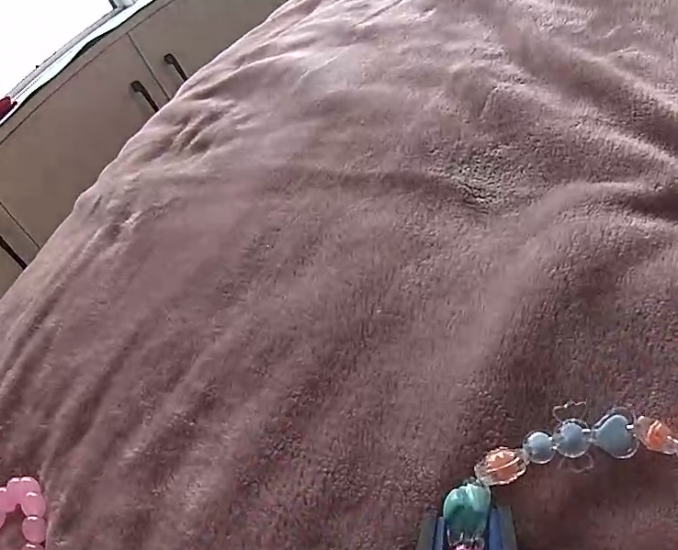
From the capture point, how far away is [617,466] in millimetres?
108

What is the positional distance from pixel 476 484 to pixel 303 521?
0.05 m

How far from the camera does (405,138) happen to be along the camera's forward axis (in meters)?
0.23

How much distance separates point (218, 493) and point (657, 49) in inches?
9.76

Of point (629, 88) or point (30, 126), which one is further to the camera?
point (30, 126)

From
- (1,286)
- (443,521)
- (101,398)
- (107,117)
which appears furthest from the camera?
(107,117)

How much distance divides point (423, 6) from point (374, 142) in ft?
0.56

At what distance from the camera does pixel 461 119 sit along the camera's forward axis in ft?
0.75

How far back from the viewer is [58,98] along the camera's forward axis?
2.674 feet

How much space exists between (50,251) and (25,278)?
0.089 feet

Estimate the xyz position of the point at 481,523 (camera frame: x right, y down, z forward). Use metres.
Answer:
(0.029, 0.052, 0.108)

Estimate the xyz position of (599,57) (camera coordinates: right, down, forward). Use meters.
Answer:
(0.108, -0.102, 0.220)

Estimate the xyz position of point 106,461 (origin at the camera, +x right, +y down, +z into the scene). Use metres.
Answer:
(-0.092, 0.065, 0.195)

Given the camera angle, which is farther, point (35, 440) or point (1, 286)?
point (1, 286)

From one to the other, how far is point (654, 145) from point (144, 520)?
0.715ft

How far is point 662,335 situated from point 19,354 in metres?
0.31

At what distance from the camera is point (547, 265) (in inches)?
5.93

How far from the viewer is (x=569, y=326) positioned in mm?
136

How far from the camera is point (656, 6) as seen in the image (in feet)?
0.76

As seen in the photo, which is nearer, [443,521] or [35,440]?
[443,521]

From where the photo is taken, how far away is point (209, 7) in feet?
3.33

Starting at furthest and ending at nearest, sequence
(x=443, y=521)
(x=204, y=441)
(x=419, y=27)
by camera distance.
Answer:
(x=419, y=27) → (x=204, y=441) → (x=443, y=521)

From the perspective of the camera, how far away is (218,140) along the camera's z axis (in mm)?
332
